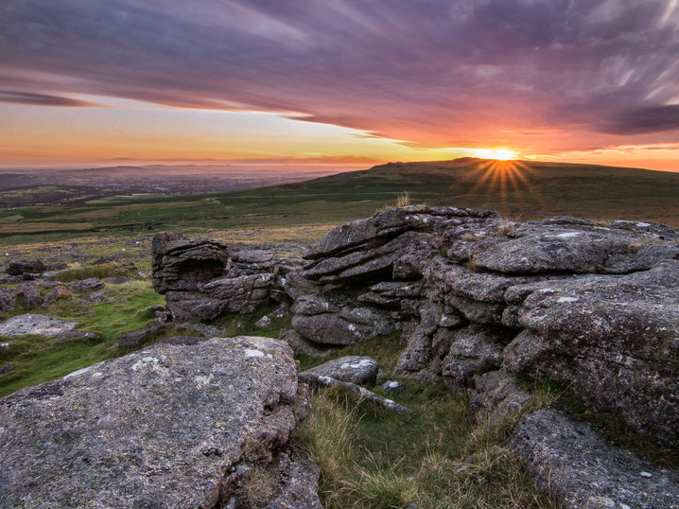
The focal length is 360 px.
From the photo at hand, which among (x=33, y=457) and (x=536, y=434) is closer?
(x=33, y=457)

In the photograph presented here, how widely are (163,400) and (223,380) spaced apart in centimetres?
106

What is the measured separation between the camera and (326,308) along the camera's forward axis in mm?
18717

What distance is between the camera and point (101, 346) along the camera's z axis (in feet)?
73.3

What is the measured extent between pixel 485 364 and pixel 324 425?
16.2 feet

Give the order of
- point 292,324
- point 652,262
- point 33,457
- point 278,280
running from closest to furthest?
point 33,457
point 652,262
point 292,324
point 278,280

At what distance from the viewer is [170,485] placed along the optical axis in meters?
4.73

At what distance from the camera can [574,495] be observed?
5.28 meters

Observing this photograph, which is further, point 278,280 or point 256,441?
point 278,280

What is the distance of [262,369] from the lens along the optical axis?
24.4 feet

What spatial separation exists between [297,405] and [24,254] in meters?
86.5

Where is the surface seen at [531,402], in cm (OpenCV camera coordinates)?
(384, 296, 712)

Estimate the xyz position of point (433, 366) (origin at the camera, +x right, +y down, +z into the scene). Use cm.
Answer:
(309, 369, 1172)

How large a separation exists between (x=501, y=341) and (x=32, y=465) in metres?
10.1

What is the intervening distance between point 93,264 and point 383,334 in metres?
47.8

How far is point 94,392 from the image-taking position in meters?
6.08

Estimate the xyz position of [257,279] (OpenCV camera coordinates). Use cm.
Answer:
(-549, 170, 2397)

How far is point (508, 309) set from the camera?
9.33 metres

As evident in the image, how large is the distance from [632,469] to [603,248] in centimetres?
764

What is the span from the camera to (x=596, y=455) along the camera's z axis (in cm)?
585

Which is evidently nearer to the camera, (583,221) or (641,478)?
(641,478)

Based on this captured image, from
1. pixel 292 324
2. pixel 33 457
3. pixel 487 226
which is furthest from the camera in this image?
pixel 292 324

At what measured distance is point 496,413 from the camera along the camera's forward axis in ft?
24.8
